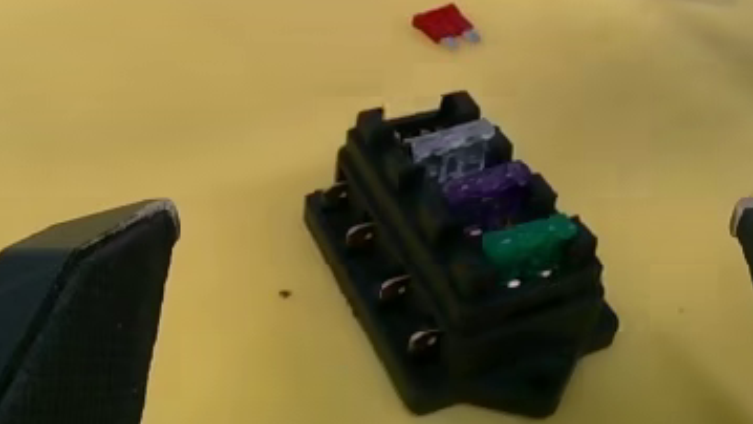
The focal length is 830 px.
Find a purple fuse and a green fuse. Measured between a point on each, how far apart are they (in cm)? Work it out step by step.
Purple fuse: pixel (487, 200), depth ≈ 17.5 cm
Green fuse: pixel (529, 248), depth ≈ 16.4 cm
Gap across the image ≈ 1.1 cm
Depth gap = 17.5 - 16.4 = 1.1 cm
Straight-line distance = √(gap across the image² + depth gap²) = √(1.1² + 1.1²) = 1.6 cm
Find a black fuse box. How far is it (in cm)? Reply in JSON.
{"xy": [472, 288], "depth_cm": 16.1}
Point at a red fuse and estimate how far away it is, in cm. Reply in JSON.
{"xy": [445, 26], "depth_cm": 28.2}
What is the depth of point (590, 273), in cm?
16.8
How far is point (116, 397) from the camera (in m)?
0.081
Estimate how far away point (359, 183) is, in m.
0.196
